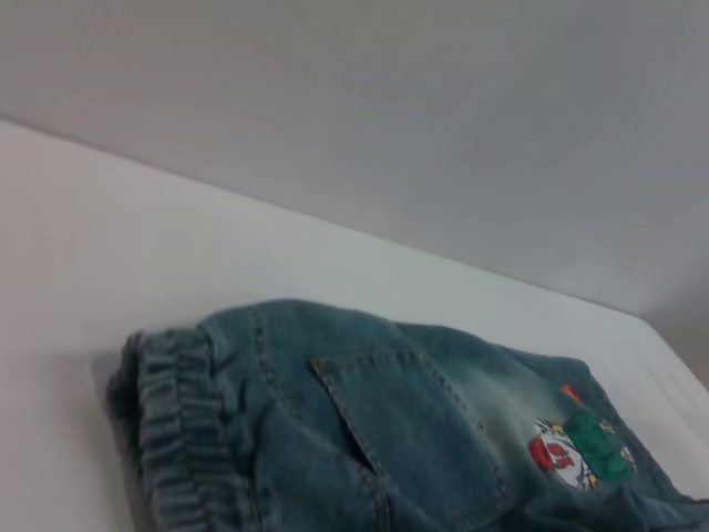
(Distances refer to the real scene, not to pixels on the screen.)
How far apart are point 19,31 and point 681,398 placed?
30.11 inches

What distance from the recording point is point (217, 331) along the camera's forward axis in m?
0.33

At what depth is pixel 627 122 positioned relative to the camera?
594mm

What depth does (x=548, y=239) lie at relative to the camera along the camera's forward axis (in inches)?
26.86

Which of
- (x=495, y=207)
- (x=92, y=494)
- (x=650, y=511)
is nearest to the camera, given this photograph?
(x=92, y=494)

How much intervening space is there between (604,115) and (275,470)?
43.2 cm

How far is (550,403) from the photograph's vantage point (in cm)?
53.4

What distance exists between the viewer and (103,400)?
29.8cm

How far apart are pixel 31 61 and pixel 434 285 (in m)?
0.36

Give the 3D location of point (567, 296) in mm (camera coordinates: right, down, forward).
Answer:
(258, 33, 797)

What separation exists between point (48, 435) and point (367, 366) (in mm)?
195

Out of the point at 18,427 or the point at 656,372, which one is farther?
the point at 656,372

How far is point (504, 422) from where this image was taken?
18.56 inches

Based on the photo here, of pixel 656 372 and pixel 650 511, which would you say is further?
pixel 656 372

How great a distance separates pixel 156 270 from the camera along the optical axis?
0.38 metres

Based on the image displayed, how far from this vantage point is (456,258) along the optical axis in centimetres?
64.5

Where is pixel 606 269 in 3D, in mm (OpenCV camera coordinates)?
(296, 1, 777)

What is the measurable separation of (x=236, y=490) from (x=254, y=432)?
0.03 metres

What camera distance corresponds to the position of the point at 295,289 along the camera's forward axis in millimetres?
452

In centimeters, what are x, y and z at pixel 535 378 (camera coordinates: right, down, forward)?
(15.0, 8.7, 54.0)

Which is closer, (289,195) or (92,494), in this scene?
(92,494)

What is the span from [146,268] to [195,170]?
0.10 metres

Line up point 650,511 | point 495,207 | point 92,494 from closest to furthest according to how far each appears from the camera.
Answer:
point 92,494 → point 650,511 → point 495,207
